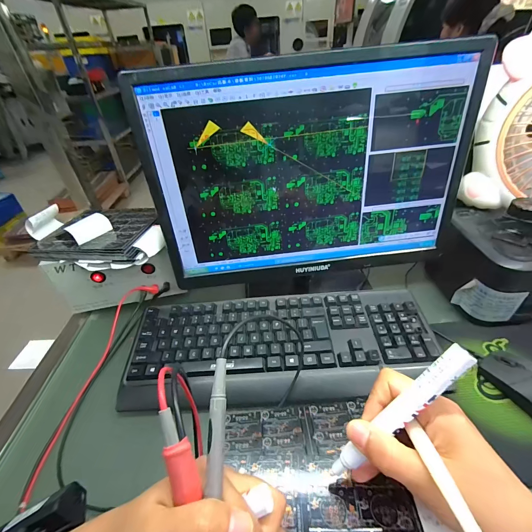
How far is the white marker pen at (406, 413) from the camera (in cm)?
19.3
